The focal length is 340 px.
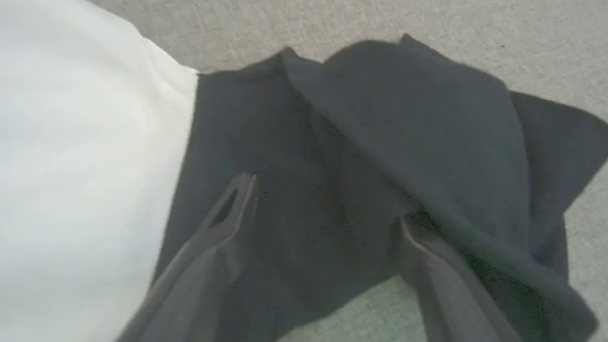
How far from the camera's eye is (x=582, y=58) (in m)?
0.172

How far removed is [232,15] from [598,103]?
7.62 inches

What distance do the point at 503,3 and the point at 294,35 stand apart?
12.0cm

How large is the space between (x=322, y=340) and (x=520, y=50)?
0.174 meters

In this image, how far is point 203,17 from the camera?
0.160m

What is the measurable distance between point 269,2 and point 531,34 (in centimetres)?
14.2

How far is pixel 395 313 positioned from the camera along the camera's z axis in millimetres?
140

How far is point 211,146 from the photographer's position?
0.136 metres

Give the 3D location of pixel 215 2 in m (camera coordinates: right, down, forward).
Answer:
(-0.045, -0.086, 0.165)

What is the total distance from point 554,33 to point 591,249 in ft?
0.375

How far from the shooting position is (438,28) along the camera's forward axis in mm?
172

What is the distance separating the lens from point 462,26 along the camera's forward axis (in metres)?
0.173

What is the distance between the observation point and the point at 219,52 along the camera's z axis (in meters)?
0.155

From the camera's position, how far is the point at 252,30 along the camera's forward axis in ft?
0.528

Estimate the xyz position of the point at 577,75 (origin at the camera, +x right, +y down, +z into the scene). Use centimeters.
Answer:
(14.5, -5.1, 16.9)

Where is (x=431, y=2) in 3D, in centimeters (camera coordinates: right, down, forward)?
(7.0, -9.2, 17.6)

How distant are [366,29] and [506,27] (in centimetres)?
7.8

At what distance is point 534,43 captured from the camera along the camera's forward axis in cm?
17.2
